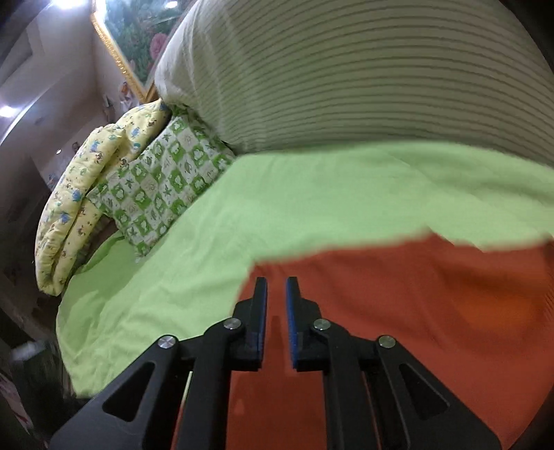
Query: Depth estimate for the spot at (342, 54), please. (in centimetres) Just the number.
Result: 15.0
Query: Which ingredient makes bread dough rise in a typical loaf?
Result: Yeast
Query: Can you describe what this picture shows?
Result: A dark gripper reaches toward a rust-coloured piece of fabric lying on pale green cloth, with a striped cushion and patterned pillows behind it.
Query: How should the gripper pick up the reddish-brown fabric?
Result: Pinch a raised fold gently and lift slowly so it doesn't snag or drag the cloth beneath.
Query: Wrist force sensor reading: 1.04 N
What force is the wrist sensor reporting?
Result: 1.04 N
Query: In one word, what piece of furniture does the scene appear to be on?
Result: Bed
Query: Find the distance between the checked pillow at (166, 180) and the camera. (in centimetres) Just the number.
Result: 40.6
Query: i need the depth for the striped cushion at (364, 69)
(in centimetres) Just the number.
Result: 15.2
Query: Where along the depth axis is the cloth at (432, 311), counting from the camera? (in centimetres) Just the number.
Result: 11.1
